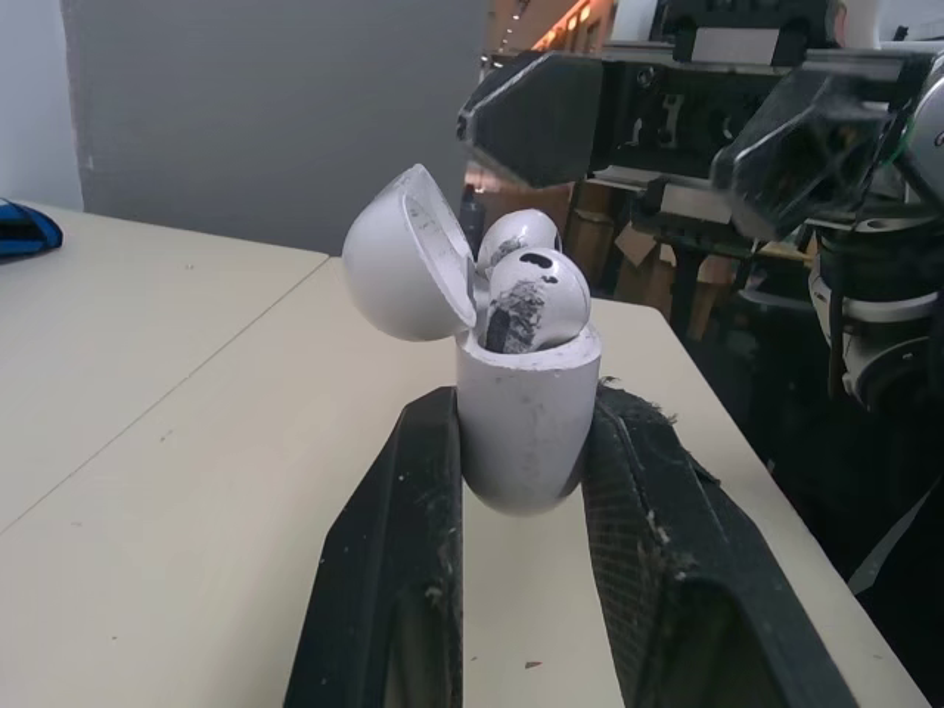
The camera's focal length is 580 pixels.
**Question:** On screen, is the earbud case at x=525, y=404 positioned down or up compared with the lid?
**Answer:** Down

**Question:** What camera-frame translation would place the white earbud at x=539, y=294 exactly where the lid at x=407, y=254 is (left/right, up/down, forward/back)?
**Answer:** Left: 17 millimeters, up: 4 millimeters, back: 5 millimeters

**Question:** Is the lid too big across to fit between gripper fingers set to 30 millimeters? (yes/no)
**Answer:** No

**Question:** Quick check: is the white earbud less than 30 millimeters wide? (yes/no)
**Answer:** Yes

